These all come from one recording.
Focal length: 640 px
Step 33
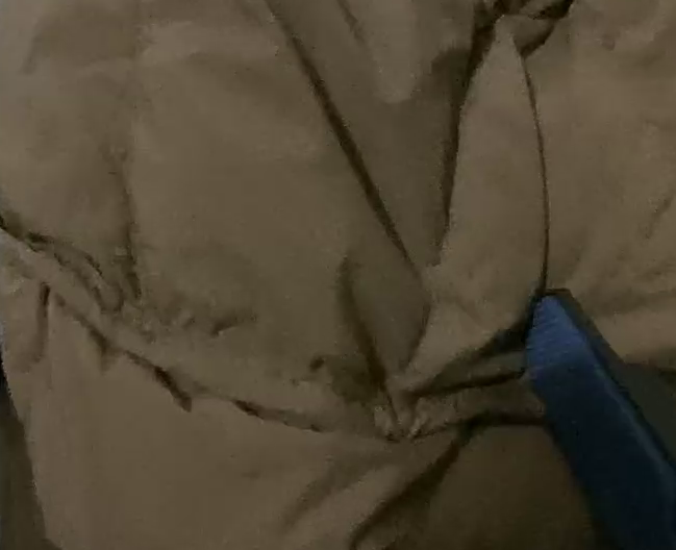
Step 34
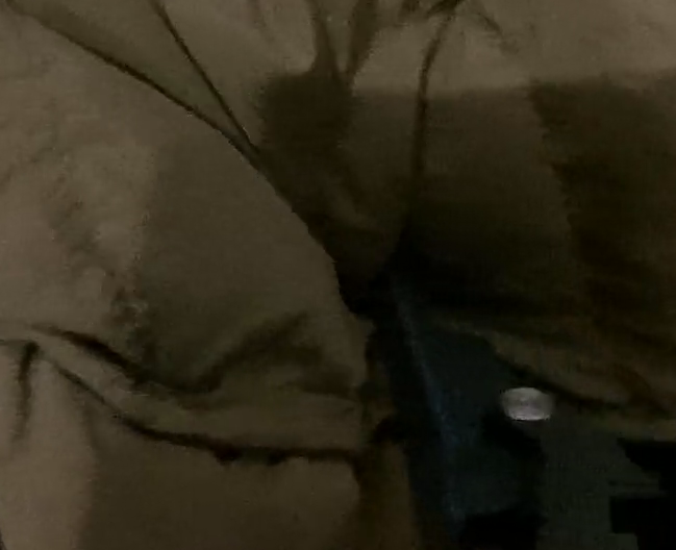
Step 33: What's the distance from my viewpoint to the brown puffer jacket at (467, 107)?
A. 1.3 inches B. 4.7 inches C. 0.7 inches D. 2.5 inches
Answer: B. 4.7 inches
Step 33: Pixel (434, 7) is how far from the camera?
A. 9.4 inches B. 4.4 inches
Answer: B. 4.4 inches
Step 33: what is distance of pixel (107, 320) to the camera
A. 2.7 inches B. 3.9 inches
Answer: B. 3.9 inches
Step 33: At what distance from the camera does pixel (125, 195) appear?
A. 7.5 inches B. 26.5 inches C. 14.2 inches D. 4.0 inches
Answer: D. 4.0 inches
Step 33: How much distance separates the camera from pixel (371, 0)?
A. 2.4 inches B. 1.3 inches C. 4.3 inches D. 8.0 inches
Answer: C. 4.3 inches
